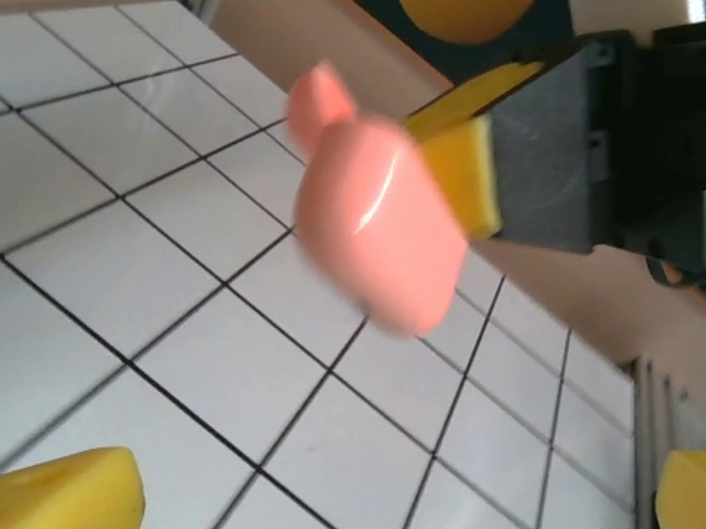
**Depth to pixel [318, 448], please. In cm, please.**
About 38.0cm from the camera.

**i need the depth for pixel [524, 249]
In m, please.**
Roughly 0.714m from the viewpoint.

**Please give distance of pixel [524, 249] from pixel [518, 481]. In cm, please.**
They're about 33.5cm apart.

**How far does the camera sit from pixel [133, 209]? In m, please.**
I'd estimate 0.437m.

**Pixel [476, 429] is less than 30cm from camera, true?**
No.

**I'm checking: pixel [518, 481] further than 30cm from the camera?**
Yes.

